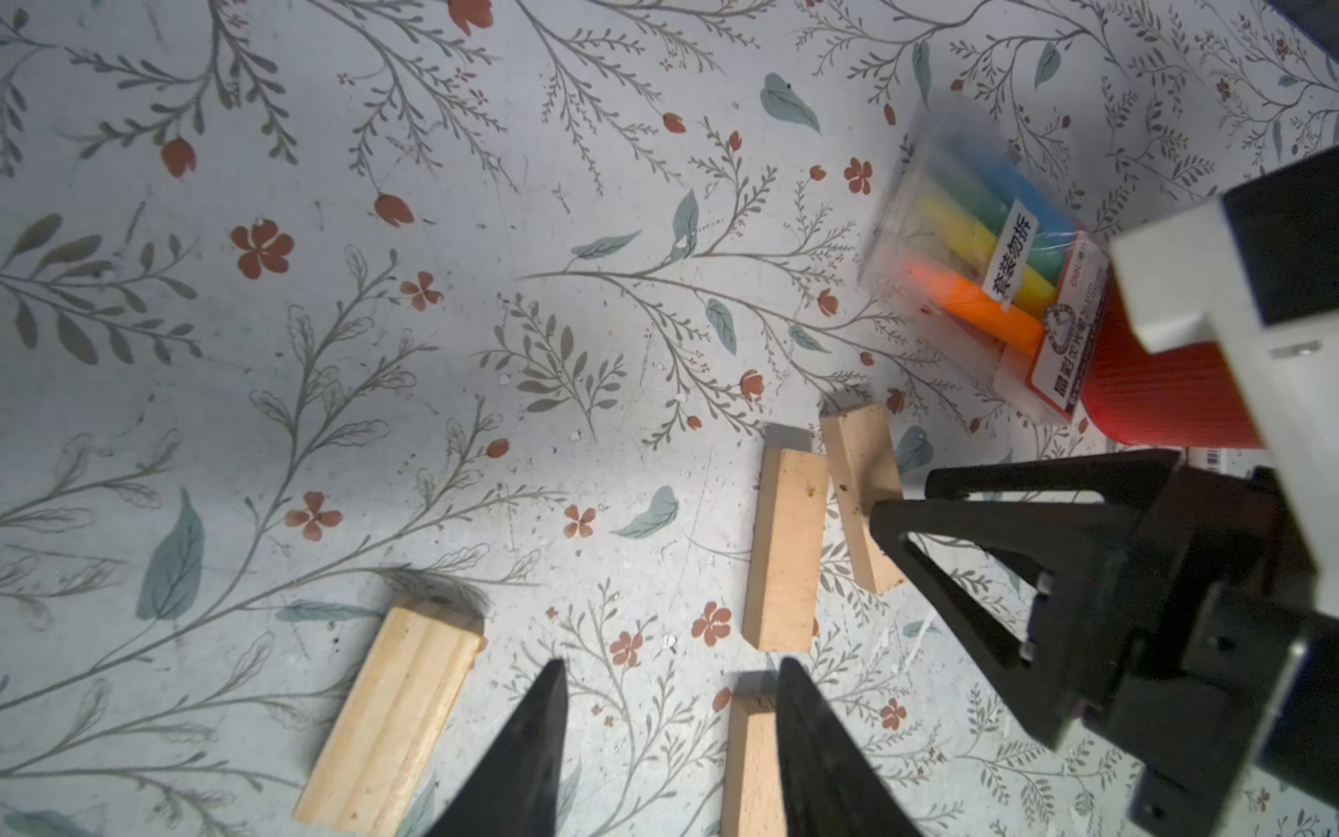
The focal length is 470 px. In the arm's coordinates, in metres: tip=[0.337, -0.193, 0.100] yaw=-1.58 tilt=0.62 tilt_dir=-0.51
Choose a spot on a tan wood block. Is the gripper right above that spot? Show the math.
Tan wood block: at (792, 486)
Spot straight below the gripper: (589, 581)
Error right in the image ≈ 0.078 m
Error up in the image ≈ 0.032 m
Image right, in the arm's axes = (cos(yaw), sin(yaw)) = (cos(-1.58), sin(-1.58)) = (-0.009, -1.000)
Image up, in the arm's axes = (-sin(yaw), cos(yaw)) = (1.000, -0.009)
Move = error right × image right + error up × image up = 0.078 × (-0.009, -1.000) + 0.032 × (1.000, -0.009) = (0.031, -0.078) m
Goal = tip + move = (0.337, -0.193) + (0.031, -0.078) = (0.368, -0.271) m
Distance to move = √(0.031² + (-0.078)²) = 0.084 m
Lined up (within 0.02 m)? 0.084 ≥ 0.02, so no
